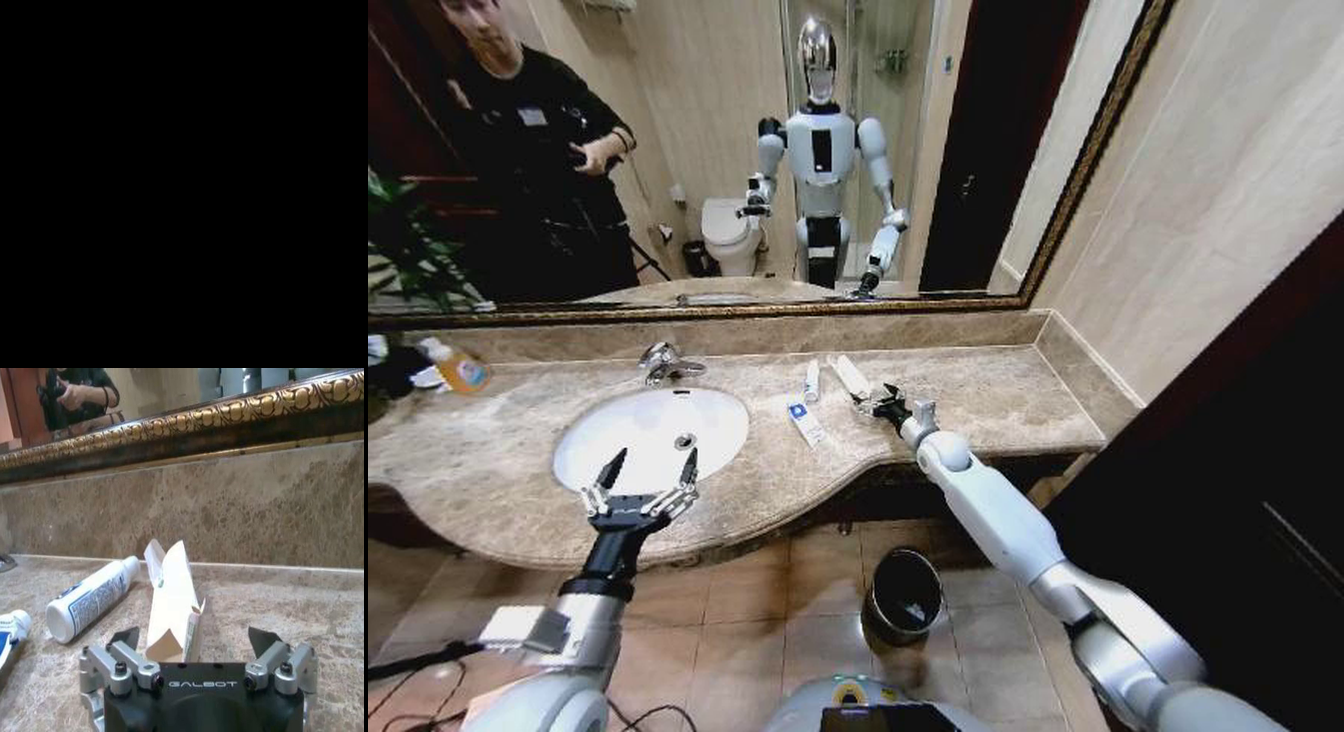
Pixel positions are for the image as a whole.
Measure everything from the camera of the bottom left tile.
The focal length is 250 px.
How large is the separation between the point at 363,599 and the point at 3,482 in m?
0.703

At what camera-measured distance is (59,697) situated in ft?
0.683

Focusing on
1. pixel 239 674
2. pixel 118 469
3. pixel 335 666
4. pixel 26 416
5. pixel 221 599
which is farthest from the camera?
pixel 26 416

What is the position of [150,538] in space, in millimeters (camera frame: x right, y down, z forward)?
(-56, -15, 436)

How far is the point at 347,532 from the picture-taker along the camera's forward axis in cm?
31.5

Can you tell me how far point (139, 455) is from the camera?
1.343 feet

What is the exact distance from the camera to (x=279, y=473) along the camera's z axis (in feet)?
1.089

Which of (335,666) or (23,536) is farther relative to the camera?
(23,536)

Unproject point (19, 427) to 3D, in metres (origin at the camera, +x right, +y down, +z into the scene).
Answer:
(-1.480, -0.835, 2.238)

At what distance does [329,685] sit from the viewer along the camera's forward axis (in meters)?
0.182

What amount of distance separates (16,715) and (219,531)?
294 millimetres

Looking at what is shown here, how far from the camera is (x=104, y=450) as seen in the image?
42.8cm

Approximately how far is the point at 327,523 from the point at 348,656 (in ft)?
0.521

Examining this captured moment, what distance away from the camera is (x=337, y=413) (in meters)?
0.290

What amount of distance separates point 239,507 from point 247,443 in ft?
0.219

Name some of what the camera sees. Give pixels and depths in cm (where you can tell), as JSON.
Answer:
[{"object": "white tube", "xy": [92, 595], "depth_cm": 28.8}, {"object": "white paper packet", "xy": [173, 601]}]

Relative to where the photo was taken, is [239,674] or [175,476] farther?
[175,476]

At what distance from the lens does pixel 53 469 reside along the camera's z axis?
0.494m
